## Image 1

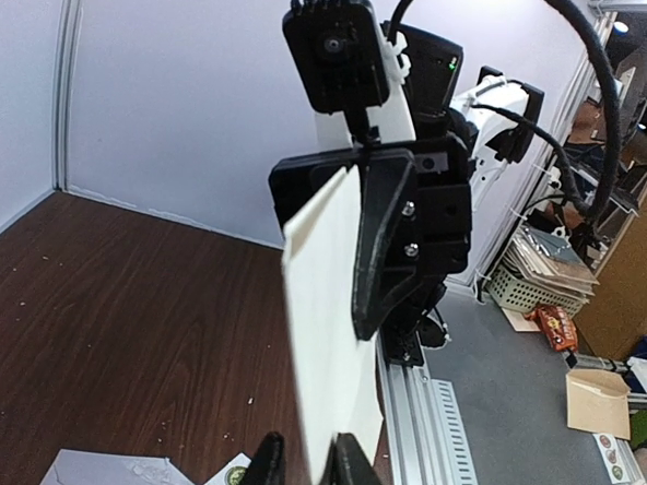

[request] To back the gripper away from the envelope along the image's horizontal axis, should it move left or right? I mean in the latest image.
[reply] right
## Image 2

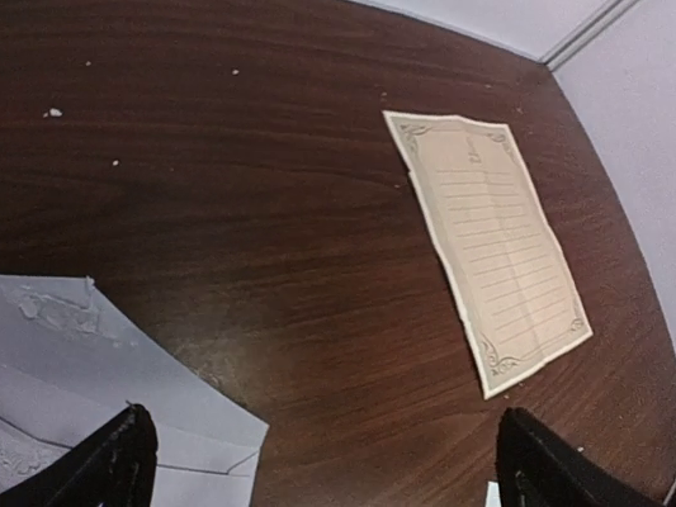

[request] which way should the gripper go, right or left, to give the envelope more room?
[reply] right
